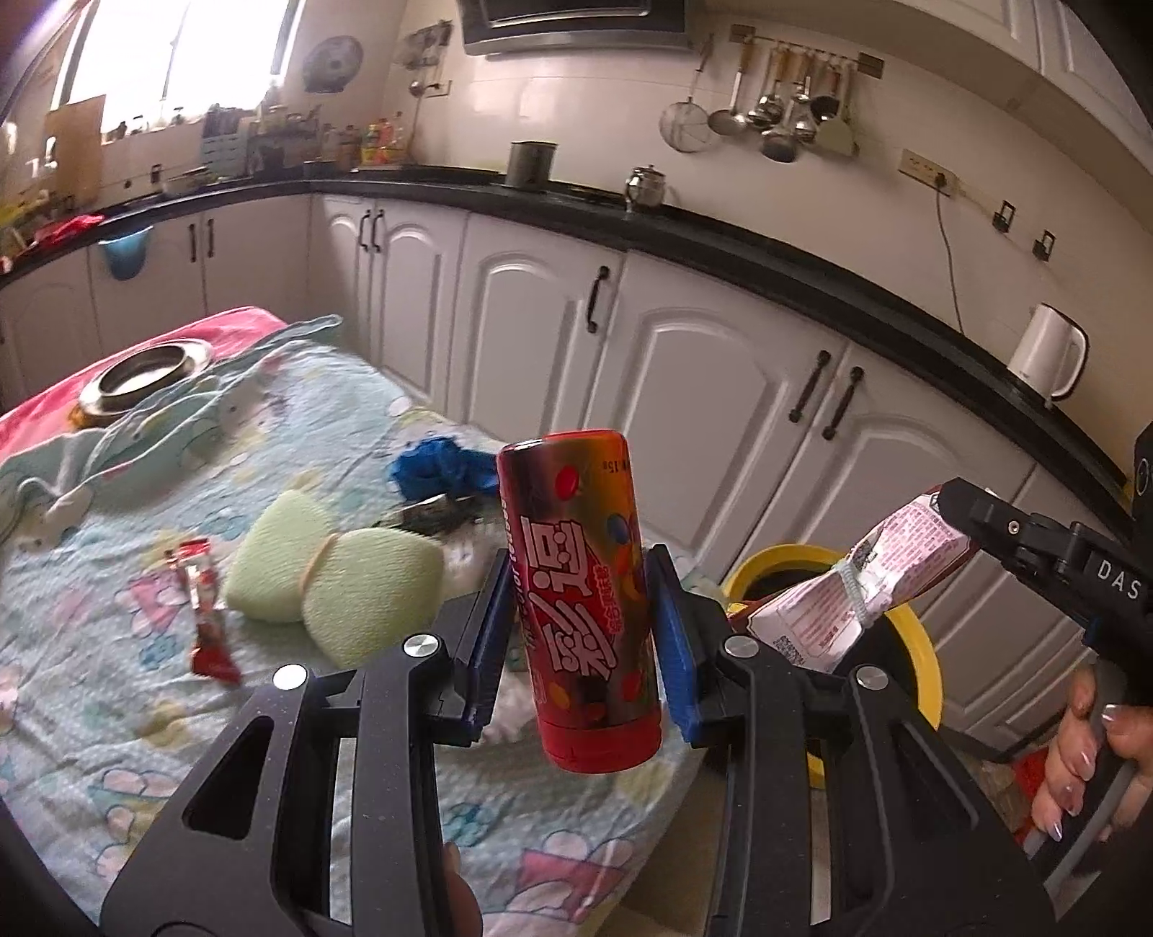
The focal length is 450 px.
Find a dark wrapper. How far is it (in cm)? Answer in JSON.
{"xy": [433, 514], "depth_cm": 24.7}
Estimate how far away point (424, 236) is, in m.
0.940
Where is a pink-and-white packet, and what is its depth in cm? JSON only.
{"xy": [865, 577], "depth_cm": 14.7}
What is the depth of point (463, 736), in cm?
6.6
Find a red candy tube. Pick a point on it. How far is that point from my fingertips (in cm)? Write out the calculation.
Where the fingertips would meet: pixel (575, 575), depth ≈ 13.1 cm
Red candy tube: pixel (581, 606), depth ≈ 9.8 cm
Forward = object depth − fingertip depth = 9.8 − 13.1 = -3.3 cm
Right of the fingertips ≈ 0.1 cm
Down from the fingertips ≈ -0.1 cm
Distance = √(forward² + right² + down²) = √((-3.3)² + 0.1² + (-0.1)²) = 3.3 cm
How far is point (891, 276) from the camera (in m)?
0.855
